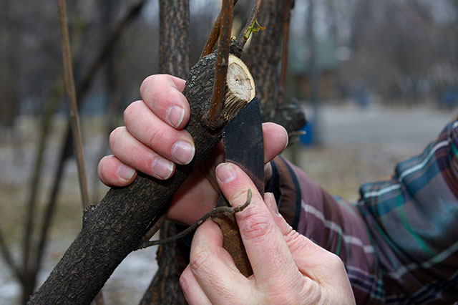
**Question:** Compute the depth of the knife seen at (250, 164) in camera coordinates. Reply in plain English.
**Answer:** In camera coordinates, the knife seen at (250, 164) has a depth of 0.472 m.

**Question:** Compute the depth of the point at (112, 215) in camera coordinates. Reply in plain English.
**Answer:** In camera coordinates, the point at (112, 215) has a depth of 0.466 m.

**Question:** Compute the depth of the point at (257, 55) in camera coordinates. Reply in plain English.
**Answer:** In camera coordinates, the point at (257, 55) has a depth of 0.678 m.

